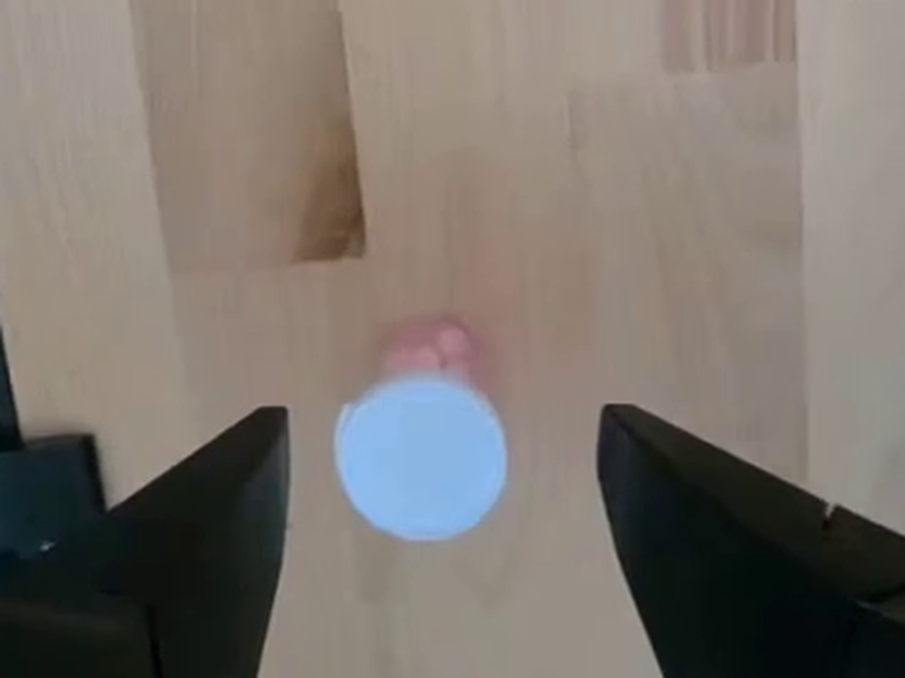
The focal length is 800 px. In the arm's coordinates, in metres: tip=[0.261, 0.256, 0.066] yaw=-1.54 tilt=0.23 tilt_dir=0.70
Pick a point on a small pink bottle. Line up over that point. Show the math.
Small pink bottle: pixel (424, 456)
Going straight down, the gripper lands at: (447, 406)
Offset right in the picture ≈ -0.003 m
Offset up in the picture ≈ -0.008 m
Picture right, in the arm's axes = (cos(yaw), sin(yaw)) = (cos(-1.54), sin(-1.54)) = (0.031, -1.000)
Picture up, in the arm's axes = (-sin(yaw), cos(yaw)) = (1.000, 0.031)
Move = offset right × picture right + offset up × picture up = -0.003 × (0.031, -1.000) + (-0.008) × (1.000, 0.031) = (-0.008, 0.003) m
Goal = tip + move = (0.261, 0.256) + (-0.008, 0.003) = (0.253, 0.259) m
Distance to move = √((-0.008)² + 0.003²) = 0.009 m
Lined up already (within 0.02 m)? 0.009 < 0.02, so yes
